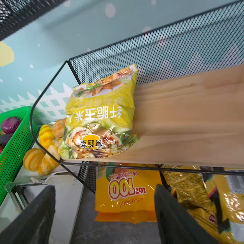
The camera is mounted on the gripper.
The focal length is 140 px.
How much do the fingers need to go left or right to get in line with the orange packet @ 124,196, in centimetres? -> 4 centimetres right.
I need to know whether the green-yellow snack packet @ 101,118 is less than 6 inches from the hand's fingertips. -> yes
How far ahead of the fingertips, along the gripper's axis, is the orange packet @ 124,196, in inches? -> 4 inches from the fingertips.
